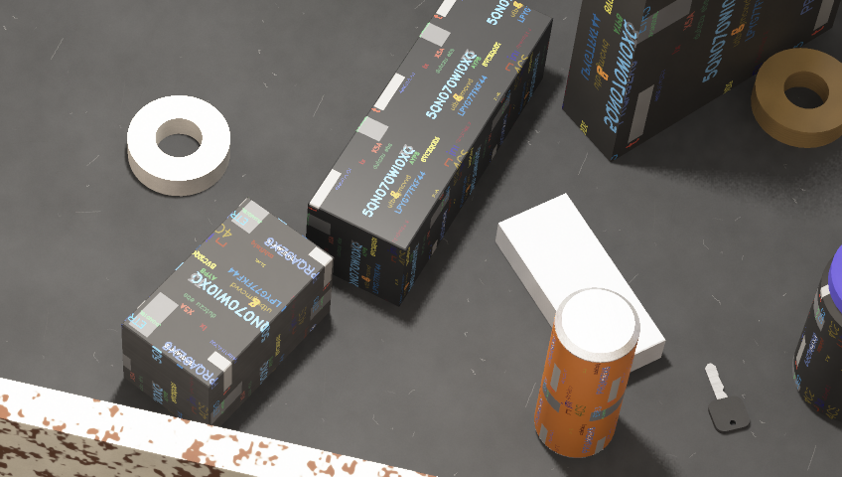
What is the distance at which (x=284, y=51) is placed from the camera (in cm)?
201.4

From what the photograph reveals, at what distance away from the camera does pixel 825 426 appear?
1.88 m

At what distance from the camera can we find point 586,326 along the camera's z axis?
5.758ft

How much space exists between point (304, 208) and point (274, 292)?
13.1 cm

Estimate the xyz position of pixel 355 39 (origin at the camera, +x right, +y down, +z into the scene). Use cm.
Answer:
(-4.6, -14.0, 202.3)

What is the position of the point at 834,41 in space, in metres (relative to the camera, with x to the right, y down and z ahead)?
(0.295, -0.141, 2.050)

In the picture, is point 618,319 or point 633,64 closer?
point 618,319

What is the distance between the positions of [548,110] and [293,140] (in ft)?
0.59

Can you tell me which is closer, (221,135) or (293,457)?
(293,457)

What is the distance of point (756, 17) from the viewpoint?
6.413ft

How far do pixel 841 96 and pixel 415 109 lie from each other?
312mm

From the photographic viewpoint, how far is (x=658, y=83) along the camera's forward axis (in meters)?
1.93

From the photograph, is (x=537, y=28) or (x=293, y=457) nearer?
(x=293, y=457)

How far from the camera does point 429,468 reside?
1.85m

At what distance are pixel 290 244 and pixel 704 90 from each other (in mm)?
333

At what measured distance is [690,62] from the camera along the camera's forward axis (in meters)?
1.94

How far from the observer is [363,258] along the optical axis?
1882 mm
